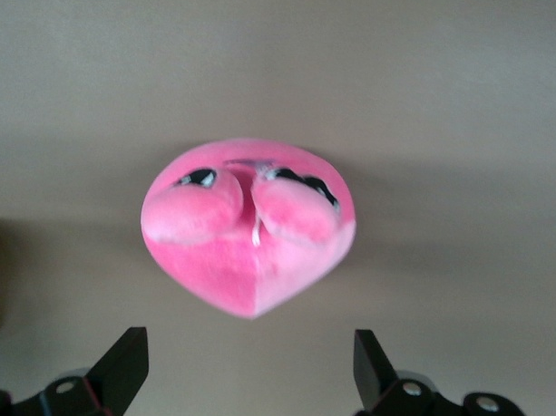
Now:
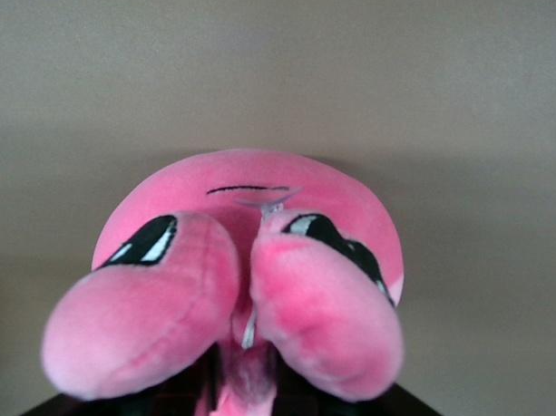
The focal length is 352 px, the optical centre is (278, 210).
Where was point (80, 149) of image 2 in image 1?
[126, 138]
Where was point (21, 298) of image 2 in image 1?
[77, 250]
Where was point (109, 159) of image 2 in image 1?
[147, 145]
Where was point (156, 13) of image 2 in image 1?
[184, 42]
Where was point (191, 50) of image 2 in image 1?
[208, 68]
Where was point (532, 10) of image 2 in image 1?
[443, 42]
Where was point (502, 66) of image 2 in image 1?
[425, 80]
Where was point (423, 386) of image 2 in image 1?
[380, 320]
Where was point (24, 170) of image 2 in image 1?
[85, 153]
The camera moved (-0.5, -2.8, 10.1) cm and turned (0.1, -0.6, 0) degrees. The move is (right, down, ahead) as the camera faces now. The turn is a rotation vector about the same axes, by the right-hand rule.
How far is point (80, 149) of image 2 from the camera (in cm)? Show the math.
Same point in image 1: (126, 138)
Lens distortion: small
Without the rotation = (126, 138) rotated by (-0.1, 0.6, 0) degrees = (130, 139)
Shift in x = 130 − 80 = 50 px
Pixels from centre = 130 − 278 = -148 px
Depth = (focal length × move right − pixels from centre × move ahead) ÷ shift = (352 × (-0.5) − (-148) × 10.1) ÷ 50 = (-176 − (-1494.8)) ÷ 50 = 1318.8 ÷ 50 = 26.4 cm
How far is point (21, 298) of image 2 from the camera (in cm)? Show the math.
Same point in image 1: (77, 250)
Lens distortion: small
Without the rotation = (77, 250) rotated by (-0.1, 0.6, 0) degrees = (82, 250)
Shift in x = 82 − 21 = 61 px
Pixels from centre = 82 − 278 = -196 px
Depth = (focal length × move right − pixels from centre × move ahead) ÷ shift = (352 × (-0.5) − (-196) × 10.1) ÷ 61 = (-176 − (-1979.6)) ÷ 61 = 1803.6 ÷ 61 = 29.6 cm
